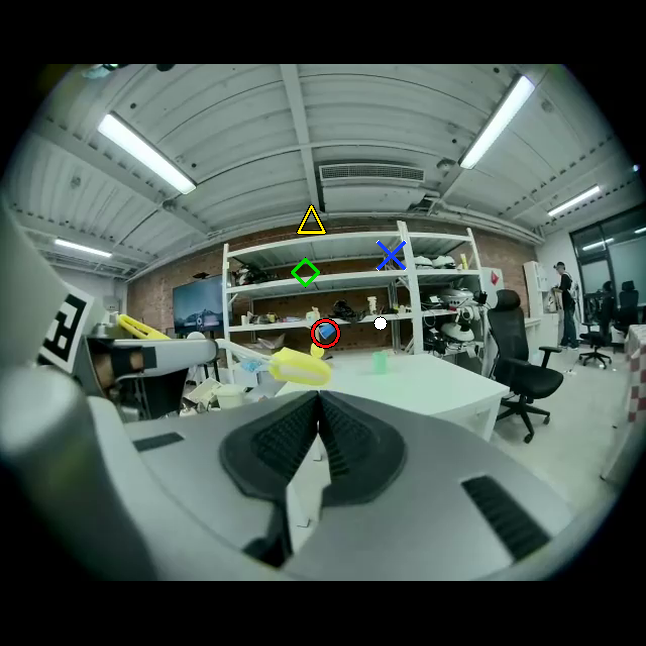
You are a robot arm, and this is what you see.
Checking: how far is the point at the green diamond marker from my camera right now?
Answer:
About 6.9 feet
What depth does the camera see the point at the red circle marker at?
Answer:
About 2.7 feet
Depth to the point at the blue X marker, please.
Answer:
About 6.4 feet
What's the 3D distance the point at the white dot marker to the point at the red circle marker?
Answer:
About 4.7 feet
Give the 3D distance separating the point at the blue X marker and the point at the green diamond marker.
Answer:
About 4.1 feet
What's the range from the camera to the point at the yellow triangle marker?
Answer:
About 6.8 feet
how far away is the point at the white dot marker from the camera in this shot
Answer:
About 6.7 feet
